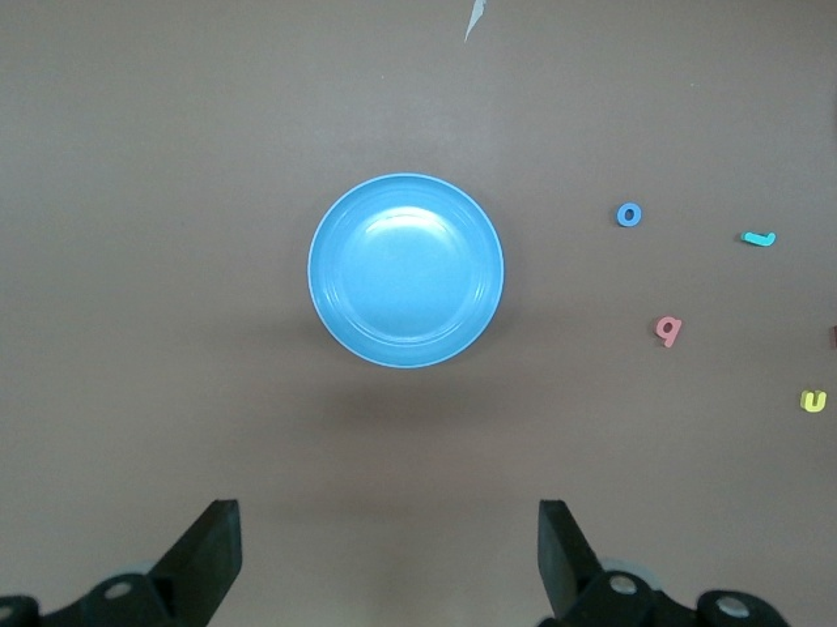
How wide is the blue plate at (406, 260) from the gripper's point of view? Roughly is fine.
Around 0.20 metres

